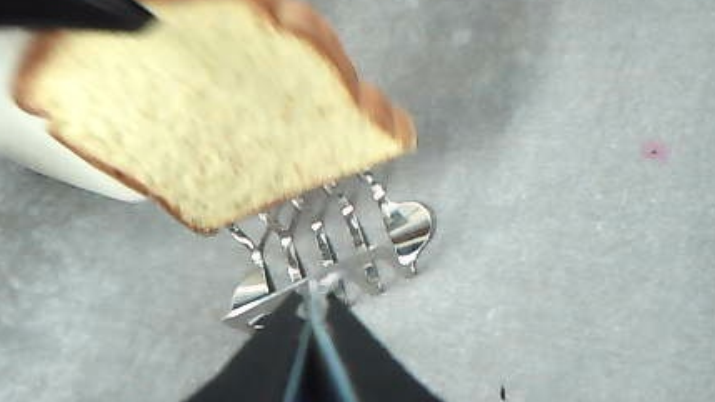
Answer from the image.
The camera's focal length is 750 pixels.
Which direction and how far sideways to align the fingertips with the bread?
32 mm left
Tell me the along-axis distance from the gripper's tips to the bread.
128 mm
